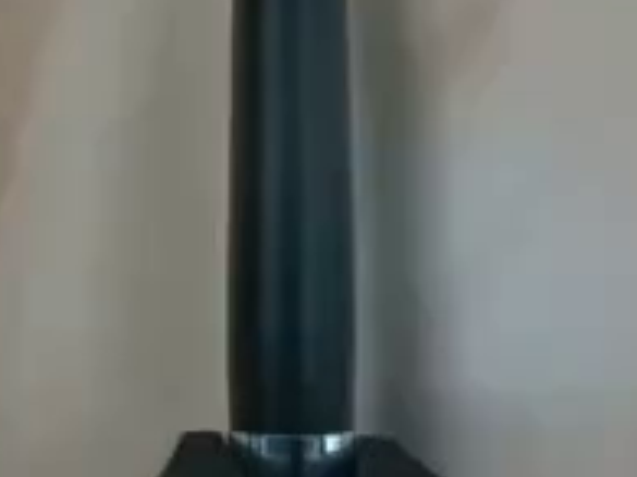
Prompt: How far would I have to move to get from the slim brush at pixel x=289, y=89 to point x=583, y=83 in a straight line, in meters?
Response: 0.047m

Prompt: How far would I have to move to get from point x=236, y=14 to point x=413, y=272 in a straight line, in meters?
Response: 0.039m

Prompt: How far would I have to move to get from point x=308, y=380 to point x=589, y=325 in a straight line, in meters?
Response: 0.049m

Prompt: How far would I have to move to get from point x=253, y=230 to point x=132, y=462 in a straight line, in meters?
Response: 0.036m

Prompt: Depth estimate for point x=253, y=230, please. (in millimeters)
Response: 98mm

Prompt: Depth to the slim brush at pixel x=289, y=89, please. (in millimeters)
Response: 100mm

